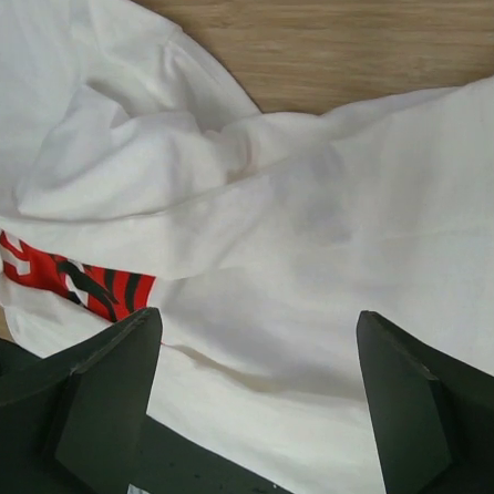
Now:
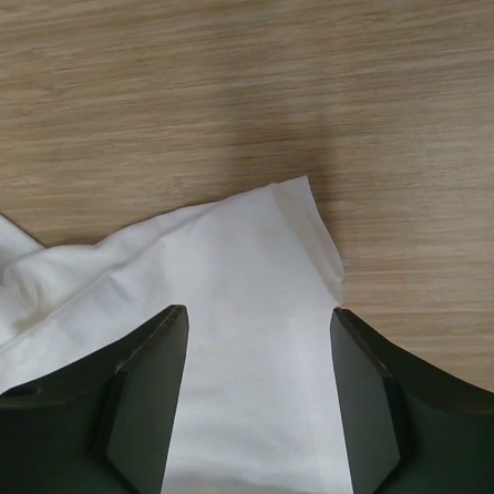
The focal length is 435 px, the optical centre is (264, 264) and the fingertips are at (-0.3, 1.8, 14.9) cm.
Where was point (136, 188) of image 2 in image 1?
[374, 66]
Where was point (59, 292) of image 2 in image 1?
[270, 155]
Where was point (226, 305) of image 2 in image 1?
[435, 196]
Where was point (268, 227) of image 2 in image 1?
out of view
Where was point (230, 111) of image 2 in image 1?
out of view
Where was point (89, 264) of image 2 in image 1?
[308, 132]
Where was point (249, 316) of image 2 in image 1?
[455, 213]
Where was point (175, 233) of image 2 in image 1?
[407, 111]
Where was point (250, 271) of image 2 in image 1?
[472, 166]
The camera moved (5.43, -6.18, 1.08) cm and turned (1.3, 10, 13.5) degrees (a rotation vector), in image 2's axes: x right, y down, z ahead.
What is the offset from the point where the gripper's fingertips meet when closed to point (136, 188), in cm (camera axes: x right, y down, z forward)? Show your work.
Same point in image 1: (374, 66)
Lens distortion: small
Corrected for the turn = (374, 66) rotated by (-1.3, -10, -13.5) degrees = (250, 71)
Disparity in y = 71 - 188 = -117 px
Pixels from centre = 71 - 264 = -193 px
Depth = (focal length × move down - pixels from centre × move ahead) / disparity = (435 × (-6.18) - (-193) × 1.08) / (-117) = (-2688.3 - (-208.44)) / (-117) = -2479.86 / (-117) = 21.2 cm
Right of the camera = (x - centre x) × depth / focal length = (136 - 264) × 21.2 / 435 = -6.2 cm
Down from the camera = (y - centre y) × depth / focal length = (188 - 264) × 21.2 / 435 = -3.7 cm
Offset = (right, down, depth) - fingertips = (-6.2, -3.7, 21.2) - (-0.3, 1.8, 14.9) = (-5.9, -5.5, 6.3) cm
If I closed now, would that point be between the fingertips? no
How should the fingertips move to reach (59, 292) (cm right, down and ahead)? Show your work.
Same point in image 1: (270, 155)
Lens distortion: small
Corrected for the turn = (270, 155) rotated by (-1.3, -10, -13.5) degrees = (169, 174)
Disparity in y = 174 - 292 = -118 px
Pixels from centre = 174 - 264 = -90 px
Depth = (focal length × move down - pixels from centre × move ahead) / disparity = (435 × (-6.18) - (-90) × 1.08) / (-118) = (-2688.3 - (-97.2)) / (-118) = -2591.1 / (-118) = 22.0 cm
Right of the camera = (x - centre x) × depth / focal length = (59 - 264) × 22.0 / 435 = -10.4 cm
Down from the camera = (y - centre y) × depth / focal length = (292 - 264) × 22.0 / 435 = 1.4 cm
Offset = (right, down, depth) - fingertips = (-10.4, 1.4, 22.0) - (-0.3, 1.8, 14.9) = (-10.1, -0.4, 7.1) cm
If I closed now, would that point be between the fingertips? no
